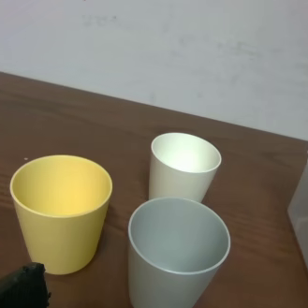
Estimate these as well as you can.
Operator: Along the gripper's axis, how far is the cups located at (178,257) ahead of the jaws in mm?
Robot: 147 mm
Operator: Looking at the image, how far left or right of the fingertips is the cups located at (178,257) in mm?
Robot: 6 mm left
